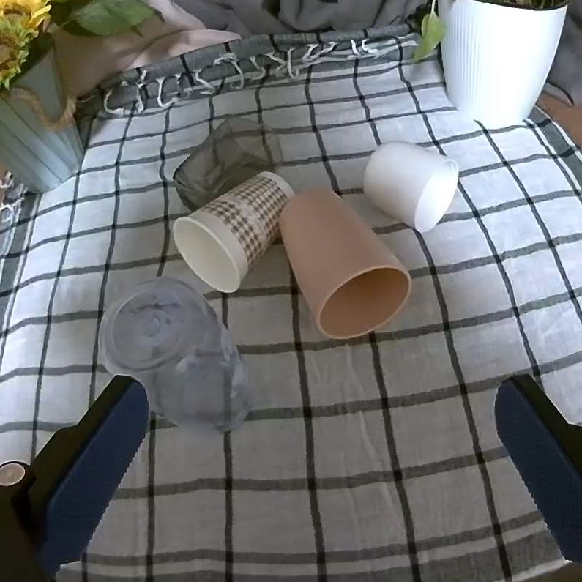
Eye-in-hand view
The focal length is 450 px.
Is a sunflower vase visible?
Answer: Yes
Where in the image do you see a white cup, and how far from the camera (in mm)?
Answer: (409, 186), 361 mm
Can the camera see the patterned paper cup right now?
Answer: Yes
